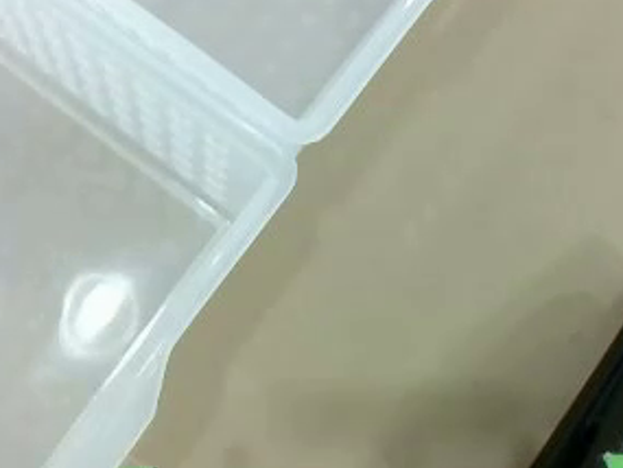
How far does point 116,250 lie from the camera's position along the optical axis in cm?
25.6

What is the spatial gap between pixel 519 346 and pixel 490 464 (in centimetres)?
4.2

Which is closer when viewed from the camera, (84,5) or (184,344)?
(84,5)

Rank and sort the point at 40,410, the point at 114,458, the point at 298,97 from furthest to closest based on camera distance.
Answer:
the point at 298,97 → the point at 40,410 → the point at 114,458

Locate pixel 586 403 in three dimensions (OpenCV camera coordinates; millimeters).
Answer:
(94, 58, 255)

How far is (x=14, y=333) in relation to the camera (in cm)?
24.8

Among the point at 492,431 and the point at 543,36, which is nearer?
the point at 492,431

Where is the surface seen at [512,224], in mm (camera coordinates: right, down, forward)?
(70, -4, 271)

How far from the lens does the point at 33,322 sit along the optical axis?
25.0 cm

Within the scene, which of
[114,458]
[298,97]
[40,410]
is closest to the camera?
[114,458]

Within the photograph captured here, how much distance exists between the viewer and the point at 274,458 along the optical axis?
9.89 inches

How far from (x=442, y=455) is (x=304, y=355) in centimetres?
5.7

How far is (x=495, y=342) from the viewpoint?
263 millimetres

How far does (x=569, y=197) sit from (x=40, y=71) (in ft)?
0.63

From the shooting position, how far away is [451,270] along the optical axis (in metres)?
0.27

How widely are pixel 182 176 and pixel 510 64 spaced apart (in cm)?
12.6

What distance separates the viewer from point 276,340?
0.26 meters

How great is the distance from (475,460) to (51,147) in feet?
0.59

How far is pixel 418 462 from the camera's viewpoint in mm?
254

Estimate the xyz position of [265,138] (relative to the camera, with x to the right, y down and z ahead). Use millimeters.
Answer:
(-11, -23, 192)

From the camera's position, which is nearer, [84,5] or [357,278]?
[84,5]

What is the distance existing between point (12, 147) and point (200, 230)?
2.85 inches

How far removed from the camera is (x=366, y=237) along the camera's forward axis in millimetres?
266
